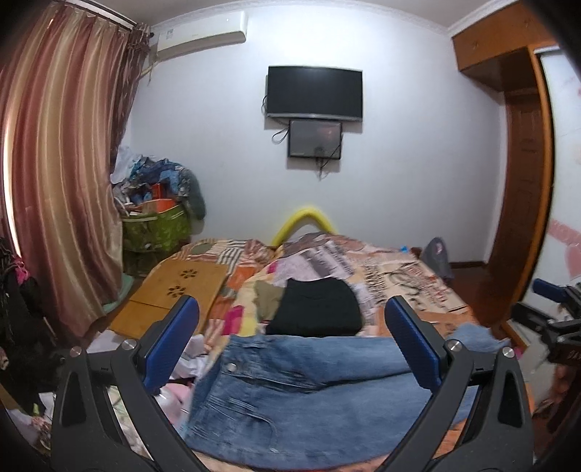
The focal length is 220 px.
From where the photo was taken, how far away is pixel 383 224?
5.865 feet

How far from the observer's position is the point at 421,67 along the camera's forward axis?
4.237 feet

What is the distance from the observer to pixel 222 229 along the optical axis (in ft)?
6.043

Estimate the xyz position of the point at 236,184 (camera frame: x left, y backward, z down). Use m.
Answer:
(0.438, -1.718, -0.396)

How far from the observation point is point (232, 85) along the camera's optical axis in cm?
145.1

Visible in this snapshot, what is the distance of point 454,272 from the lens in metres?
1.800

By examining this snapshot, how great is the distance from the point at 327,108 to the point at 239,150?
2.458 ft

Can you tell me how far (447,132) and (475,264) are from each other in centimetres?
147.5

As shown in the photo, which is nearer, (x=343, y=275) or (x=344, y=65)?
(x=343, y=275)

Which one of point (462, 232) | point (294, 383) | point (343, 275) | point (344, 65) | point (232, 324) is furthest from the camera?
point (462, 232)

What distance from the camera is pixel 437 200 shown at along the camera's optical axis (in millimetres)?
1686

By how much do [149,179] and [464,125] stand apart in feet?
9.129

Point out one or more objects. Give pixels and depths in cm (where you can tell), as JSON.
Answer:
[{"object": "wardrobe", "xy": [523, 181]}, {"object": "white wall", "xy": [399, 163], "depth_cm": 160.7}]

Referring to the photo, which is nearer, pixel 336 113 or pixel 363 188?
pixel 336 113

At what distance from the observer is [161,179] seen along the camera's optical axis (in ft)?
4.689

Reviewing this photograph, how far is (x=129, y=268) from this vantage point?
1.521m

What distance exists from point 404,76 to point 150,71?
7.555ft

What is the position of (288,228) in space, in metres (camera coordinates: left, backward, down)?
(0.024, -1.784, -0.050)
